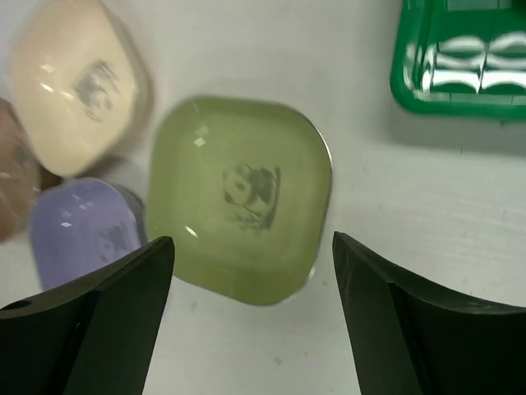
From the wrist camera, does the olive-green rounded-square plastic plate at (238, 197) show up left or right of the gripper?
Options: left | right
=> left
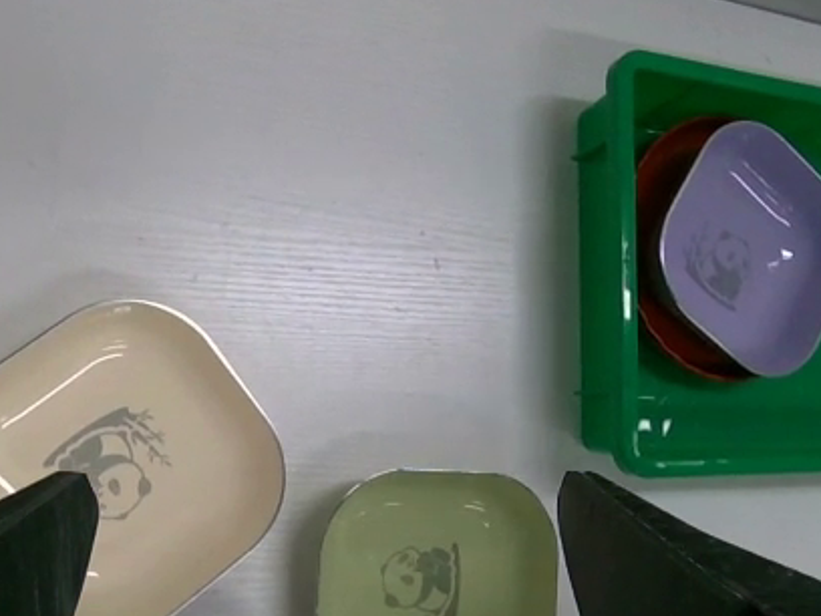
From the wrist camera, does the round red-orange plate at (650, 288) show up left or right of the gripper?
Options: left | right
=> right
